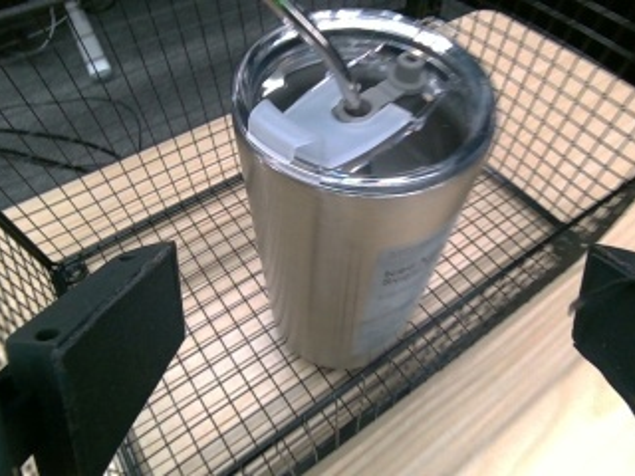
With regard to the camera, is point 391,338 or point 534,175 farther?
point 534,175

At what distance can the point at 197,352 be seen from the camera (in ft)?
0.891

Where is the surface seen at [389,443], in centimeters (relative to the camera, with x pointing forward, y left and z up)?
(23.7, -4.0, -11.4)

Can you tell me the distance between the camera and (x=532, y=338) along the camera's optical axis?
268mm

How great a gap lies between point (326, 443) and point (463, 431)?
0.078m

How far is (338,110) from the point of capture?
149 millimetres

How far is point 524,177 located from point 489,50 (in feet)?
0.620

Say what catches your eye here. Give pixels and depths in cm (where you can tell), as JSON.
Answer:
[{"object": "black wire basket", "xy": [556, 161]}, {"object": "steel tumbler", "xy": [362, 199], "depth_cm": 12.6}]

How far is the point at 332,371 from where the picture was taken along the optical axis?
0.850 ft

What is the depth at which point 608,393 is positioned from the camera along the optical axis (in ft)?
0.807

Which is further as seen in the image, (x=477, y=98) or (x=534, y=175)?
(x=534, y=175)

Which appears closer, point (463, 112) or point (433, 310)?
point (463, 112)

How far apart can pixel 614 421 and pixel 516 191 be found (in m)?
0.177

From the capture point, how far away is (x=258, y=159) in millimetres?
134

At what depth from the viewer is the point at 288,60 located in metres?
0.163

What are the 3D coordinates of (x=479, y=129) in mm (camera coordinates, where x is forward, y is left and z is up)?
(134, -51, 34)

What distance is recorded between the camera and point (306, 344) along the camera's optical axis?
22.8cm

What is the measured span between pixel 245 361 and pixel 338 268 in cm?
13.7
